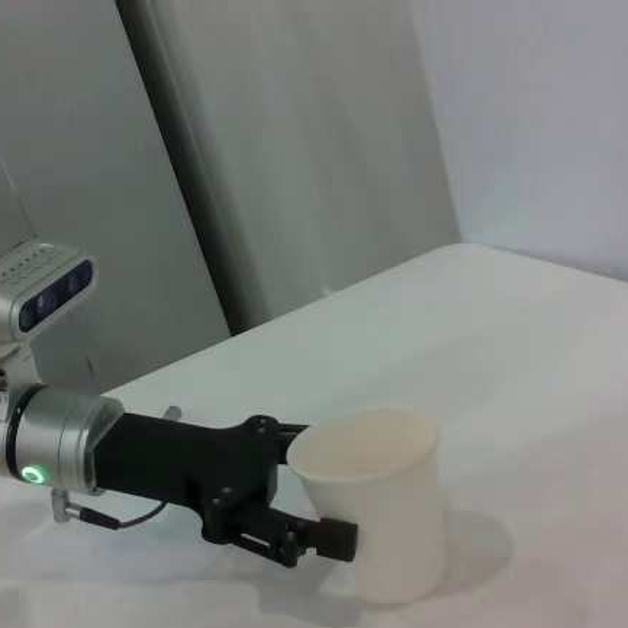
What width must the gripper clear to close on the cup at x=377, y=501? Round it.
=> 6 centimetres
